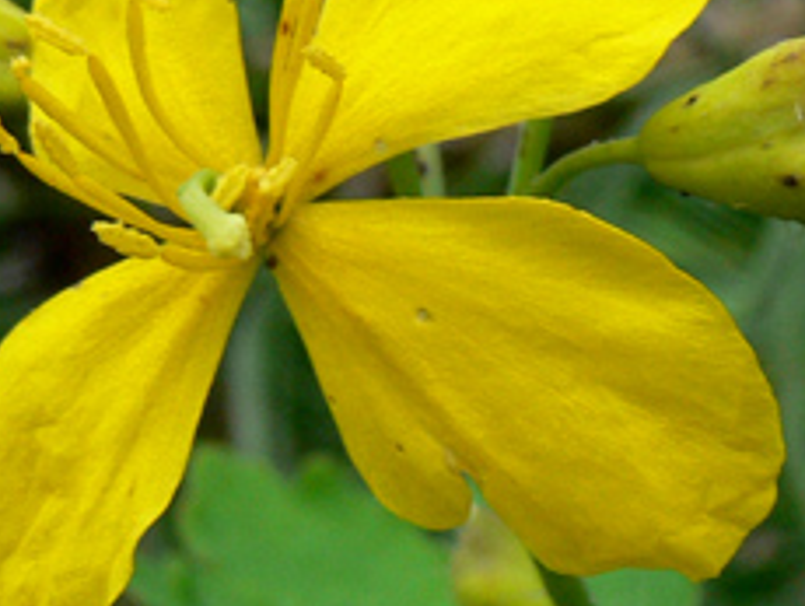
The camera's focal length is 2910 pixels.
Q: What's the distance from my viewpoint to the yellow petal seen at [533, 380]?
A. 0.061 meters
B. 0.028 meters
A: A
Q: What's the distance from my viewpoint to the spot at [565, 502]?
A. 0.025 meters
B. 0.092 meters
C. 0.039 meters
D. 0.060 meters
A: D
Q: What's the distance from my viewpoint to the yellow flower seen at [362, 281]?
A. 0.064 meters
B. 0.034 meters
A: A
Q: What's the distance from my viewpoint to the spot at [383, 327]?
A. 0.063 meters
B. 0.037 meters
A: A
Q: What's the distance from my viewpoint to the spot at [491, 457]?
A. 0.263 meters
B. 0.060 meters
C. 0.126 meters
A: B
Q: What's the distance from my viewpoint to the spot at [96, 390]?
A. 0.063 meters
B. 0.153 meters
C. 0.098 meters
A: A
